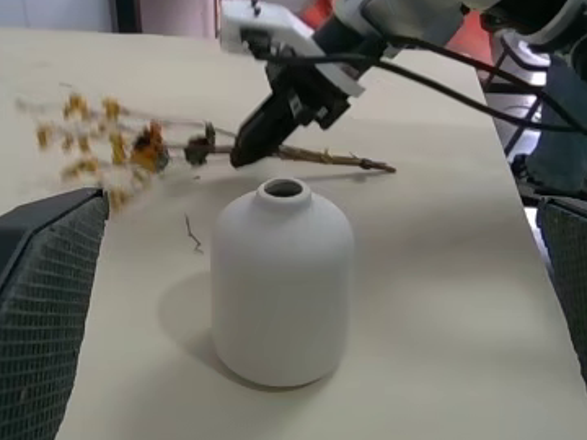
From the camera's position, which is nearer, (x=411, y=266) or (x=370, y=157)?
(x=411, y=266)

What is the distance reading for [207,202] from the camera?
481 millimetres

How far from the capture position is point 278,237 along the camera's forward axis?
297mm

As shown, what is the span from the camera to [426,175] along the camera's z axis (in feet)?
1.719

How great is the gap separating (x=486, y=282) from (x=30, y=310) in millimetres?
366

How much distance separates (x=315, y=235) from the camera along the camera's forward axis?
0.969 feet

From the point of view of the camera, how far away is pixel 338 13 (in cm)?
45.4

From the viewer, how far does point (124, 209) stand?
0.471 metres

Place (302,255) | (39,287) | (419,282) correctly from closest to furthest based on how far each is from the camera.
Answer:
(39,287) → (302,255) → (419,282)

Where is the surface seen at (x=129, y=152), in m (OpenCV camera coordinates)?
(-0.139, -0.058, 0.542)

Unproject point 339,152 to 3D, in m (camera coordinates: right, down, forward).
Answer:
(0.040, -0.059, 0.557)

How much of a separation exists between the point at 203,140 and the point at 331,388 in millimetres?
271

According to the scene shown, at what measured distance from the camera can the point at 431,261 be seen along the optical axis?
16.63 inches

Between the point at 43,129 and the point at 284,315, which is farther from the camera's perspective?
the point at 43,129

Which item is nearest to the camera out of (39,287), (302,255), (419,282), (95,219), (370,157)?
(39,287)

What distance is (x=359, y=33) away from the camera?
0.450 metres

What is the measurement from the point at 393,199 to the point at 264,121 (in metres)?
0.114

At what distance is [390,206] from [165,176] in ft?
0.591

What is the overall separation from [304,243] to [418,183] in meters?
0.241

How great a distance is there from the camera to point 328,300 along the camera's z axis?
305 millimetres

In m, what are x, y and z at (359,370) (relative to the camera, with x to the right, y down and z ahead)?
(0.034, 0.078, 0.339)

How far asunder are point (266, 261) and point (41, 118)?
0.405 metres
